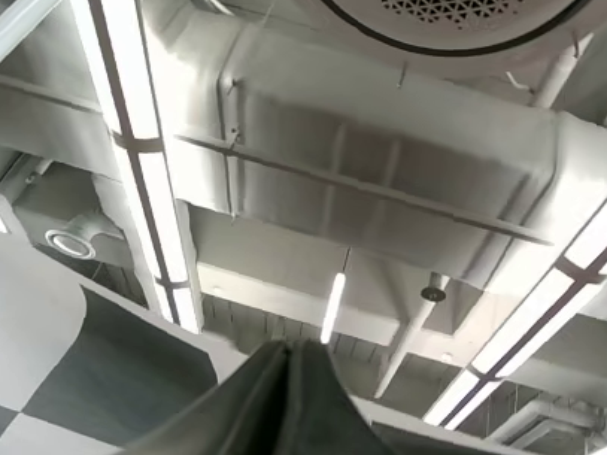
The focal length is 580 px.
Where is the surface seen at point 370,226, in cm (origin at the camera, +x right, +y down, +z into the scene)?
(26.9, -0.7, 228.1)

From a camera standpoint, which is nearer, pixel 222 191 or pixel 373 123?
pixel 373 123

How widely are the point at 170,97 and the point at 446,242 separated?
1.158 metres

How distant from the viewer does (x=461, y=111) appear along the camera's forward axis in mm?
1902

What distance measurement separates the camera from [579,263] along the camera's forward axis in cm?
189.0

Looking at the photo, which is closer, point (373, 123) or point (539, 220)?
point (373, 123)

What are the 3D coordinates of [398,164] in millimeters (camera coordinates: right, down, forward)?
(335, -219, 1994)

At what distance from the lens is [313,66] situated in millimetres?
1942

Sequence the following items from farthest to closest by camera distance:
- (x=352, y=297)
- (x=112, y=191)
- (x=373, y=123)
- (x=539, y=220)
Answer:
(x=352, y=297) > (x=112, y=191) > (x=539, y=220) > (x=373, y=123)

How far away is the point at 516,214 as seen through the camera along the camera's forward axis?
2026 millimetres

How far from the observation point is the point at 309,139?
6.604 feet

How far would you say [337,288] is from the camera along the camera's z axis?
10.078 feet

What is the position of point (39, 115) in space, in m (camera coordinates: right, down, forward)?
(-0.992, -0.426, 2.267)

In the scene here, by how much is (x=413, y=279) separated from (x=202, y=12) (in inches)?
62.77

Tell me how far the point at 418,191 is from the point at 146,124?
3.125 feet

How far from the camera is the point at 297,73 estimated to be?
6.331ft

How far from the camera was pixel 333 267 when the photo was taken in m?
2.985

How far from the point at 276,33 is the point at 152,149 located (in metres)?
0.581

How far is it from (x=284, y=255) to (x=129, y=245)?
87.8 centimetres

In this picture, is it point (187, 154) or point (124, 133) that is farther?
point (187, 154)

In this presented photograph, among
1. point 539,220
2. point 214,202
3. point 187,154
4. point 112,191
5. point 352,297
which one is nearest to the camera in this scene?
point 539,220

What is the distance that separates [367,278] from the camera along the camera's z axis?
9.713 ft

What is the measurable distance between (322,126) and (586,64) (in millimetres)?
884
